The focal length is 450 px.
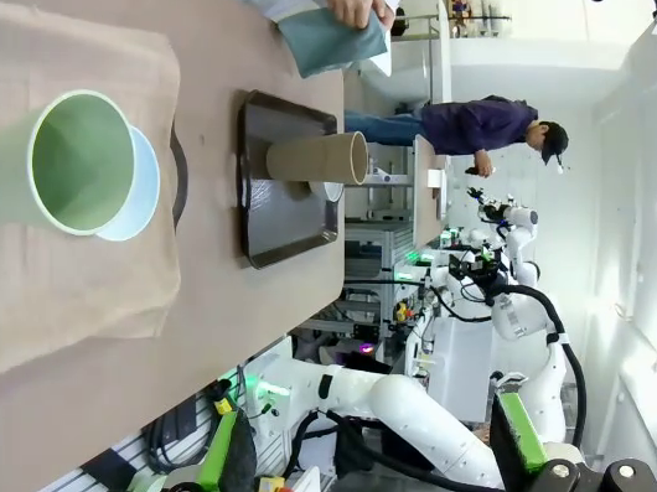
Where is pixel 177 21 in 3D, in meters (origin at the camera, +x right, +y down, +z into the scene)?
(-0.197, -0.293, 0.517)

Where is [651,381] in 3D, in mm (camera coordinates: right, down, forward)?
(2691, 1120, 2961)

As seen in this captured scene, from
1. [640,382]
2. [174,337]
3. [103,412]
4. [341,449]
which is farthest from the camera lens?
[640,382]

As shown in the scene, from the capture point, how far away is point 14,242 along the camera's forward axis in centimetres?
33.5

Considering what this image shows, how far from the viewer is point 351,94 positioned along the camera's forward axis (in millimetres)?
3752

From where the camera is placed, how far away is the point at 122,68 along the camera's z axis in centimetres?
42.8

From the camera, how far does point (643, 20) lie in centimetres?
356.9

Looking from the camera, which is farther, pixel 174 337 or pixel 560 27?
pixel 560 27

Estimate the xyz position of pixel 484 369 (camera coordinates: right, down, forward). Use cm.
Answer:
(88.4, 70.5, 239.7)

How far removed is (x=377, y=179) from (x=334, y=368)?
5.154 ft

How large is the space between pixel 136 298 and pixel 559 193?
548.1 centimetres

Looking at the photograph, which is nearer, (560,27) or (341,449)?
(341,449)

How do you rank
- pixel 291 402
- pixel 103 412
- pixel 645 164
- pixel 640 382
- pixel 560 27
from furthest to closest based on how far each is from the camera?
pixel 560 27 → pixel 645 164 → pixel 640 382 → pixel 291 402 → pixel 103 412

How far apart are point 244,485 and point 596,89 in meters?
5.428

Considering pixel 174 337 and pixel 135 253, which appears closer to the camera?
pixel 135 253

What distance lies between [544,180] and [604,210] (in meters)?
0.829

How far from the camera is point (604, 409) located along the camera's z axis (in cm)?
390.7

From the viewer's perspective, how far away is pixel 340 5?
67.8 centimetres

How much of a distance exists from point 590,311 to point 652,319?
1.885m

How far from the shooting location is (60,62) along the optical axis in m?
0.355

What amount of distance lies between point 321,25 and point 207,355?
58.7 cm

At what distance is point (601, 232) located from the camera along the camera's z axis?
477.6cm

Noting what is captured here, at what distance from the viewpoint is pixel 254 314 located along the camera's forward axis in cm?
76.2
